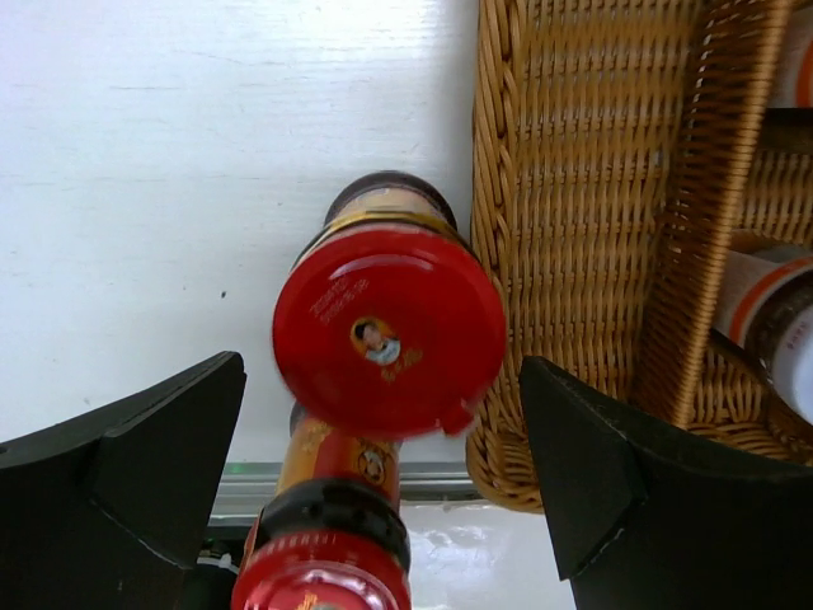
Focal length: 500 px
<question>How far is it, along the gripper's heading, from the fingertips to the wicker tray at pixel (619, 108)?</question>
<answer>Estimated 5.6 inches.</answer>
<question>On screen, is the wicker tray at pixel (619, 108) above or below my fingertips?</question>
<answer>In the image, the wicker tray at pixel (619, 108) is above the fingertips.</answer>
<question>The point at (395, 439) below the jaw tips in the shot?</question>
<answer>Yes.</answer>
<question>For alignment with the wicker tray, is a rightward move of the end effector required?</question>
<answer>yes</answer>
